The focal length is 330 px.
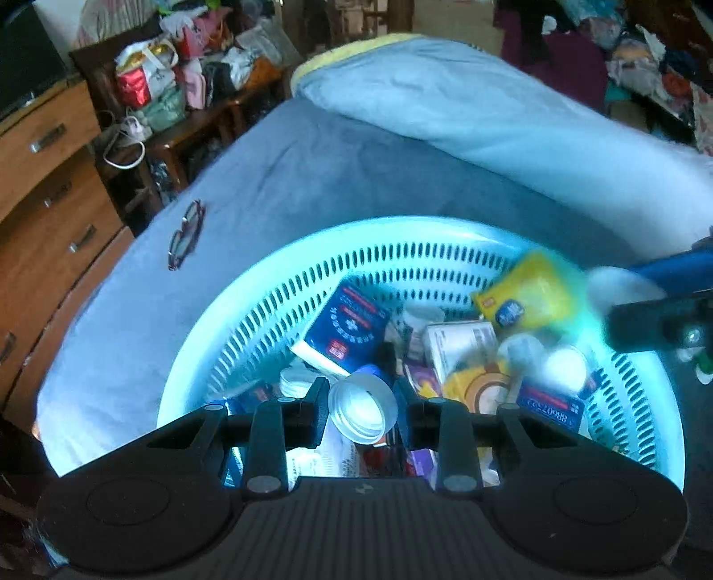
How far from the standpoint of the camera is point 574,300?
245 millimetres

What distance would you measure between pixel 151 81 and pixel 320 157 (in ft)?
3.334

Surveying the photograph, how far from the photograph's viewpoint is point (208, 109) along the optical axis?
3.924ft

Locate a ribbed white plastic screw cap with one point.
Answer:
[362,414]

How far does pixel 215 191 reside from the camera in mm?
545

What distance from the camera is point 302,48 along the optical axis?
5.932 feet

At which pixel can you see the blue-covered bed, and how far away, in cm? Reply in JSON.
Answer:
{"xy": [276, 179], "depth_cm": 56.3}

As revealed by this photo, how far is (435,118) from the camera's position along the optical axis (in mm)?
615

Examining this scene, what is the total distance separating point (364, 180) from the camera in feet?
1.817

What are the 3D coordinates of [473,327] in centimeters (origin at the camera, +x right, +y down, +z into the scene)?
(9.6, 1.8, 28.8)

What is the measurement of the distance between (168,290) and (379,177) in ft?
1.287

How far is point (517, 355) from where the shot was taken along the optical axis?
0.764 feet

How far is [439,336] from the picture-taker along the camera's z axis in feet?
0.920

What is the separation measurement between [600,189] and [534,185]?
5.31 inches

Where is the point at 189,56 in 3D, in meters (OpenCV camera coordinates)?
(-0.829, -1.175, 1.074)

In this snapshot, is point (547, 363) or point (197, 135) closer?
point (547, 363)

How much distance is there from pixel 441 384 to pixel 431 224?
15.5cm

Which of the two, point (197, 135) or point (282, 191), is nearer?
point (282, 191)

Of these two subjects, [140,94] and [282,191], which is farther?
[140,94]
